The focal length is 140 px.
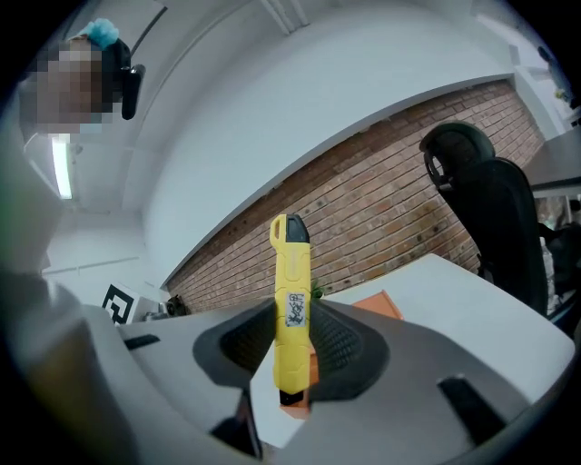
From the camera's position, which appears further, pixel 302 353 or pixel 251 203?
pixel 251 203

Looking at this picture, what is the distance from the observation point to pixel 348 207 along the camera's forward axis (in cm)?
71.3

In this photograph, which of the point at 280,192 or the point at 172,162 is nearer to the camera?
the point at 280,192

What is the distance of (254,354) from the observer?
0.237 ft

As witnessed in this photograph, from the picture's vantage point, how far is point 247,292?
1.062 metres

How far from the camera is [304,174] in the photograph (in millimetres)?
794

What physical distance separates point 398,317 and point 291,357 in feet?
0.822

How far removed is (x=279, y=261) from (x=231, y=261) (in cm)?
114.3

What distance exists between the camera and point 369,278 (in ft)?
2.246

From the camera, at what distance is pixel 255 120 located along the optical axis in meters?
0.753

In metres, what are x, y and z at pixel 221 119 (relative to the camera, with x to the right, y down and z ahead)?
(-0.602, -0.944, 0.881)

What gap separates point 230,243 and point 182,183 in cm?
83.7

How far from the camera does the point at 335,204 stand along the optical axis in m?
0.739

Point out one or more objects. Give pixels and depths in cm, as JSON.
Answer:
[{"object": "knife", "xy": [291, 309], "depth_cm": 10.3}]

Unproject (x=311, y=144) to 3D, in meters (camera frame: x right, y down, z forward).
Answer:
(0.097, -0.447, 0.631)

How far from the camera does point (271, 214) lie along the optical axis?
2.972ft

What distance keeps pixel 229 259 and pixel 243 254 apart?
0.191 m

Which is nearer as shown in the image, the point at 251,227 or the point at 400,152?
the point at 400,152
